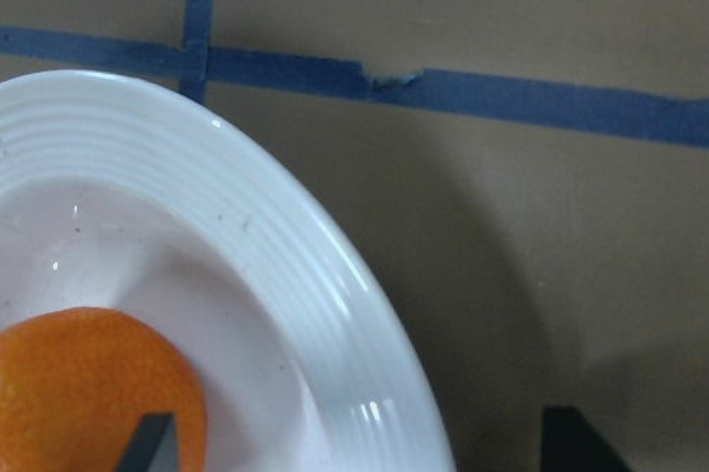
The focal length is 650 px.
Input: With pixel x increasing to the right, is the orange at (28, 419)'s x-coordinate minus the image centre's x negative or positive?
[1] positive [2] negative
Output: 2
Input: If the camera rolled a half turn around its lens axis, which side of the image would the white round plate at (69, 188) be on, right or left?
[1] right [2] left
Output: 1
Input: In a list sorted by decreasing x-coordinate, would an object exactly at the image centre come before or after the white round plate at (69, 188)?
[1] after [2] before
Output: 2
